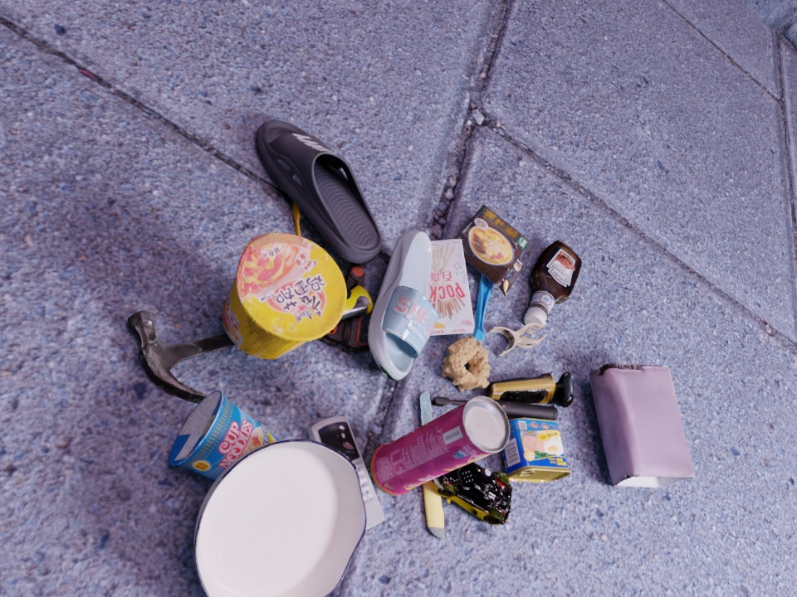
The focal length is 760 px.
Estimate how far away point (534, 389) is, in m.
1.175
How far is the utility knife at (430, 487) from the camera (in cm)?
106.4
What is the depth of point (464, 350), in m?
1.194
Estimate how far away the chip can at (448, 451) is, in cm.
95.7
